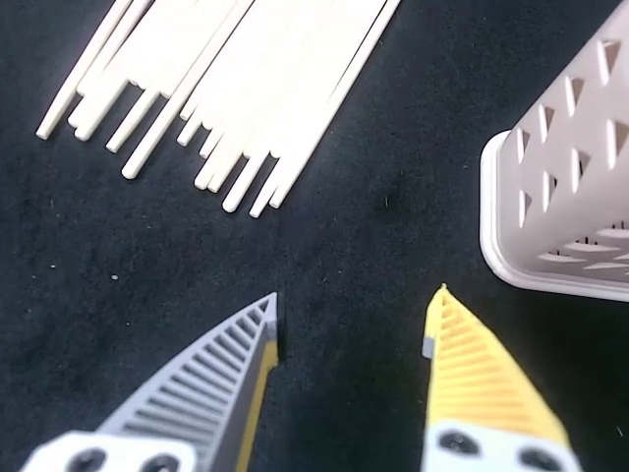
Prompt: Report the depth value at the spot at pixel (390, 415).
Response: 16.6 cm

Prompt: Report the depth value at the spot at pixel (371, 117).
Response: 20.3 cm

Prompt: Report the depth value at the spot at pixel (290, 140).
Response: 19.6 cm

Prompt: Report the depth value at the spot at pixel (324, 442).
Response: 16.2 cm

